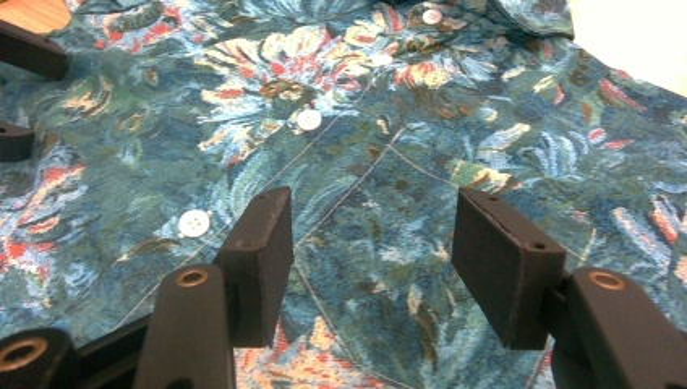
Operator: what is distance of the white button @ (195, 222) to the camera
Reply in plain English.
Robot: The picture puts the white button @ (195, 222) at a depth of 15.8 cm.
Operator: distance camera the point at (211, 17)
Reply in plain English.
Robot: The camera sees the point at (211, 17) at a depth of 24.8 cm.
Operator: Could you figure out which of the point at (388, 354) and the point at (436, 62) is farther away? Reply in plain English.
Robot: Measured from the camera, the farther of the point at (388, 354) and the point at (436, 62) is the point at (436, 62).
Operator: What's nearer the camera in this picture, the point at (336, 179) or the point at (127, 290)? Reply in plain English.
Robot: Between the point at (336, 179) and the point at (127, 290), the one closer to the camera is the point at (127, 290).
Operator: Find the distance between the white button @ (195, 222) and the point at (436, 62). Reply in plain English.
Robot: The distance of the white button @ (195, 222) from the point at (436, 62) is about 16.4 cm.
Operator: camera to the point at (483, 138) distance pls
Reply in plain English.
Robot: The point at (483, 138) appears at a camera distance of 18.1 cm.
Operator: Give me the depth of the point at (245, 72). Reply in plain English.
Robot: In this image, the depth of the point at (245, 72) is roughly 20.9 cm.
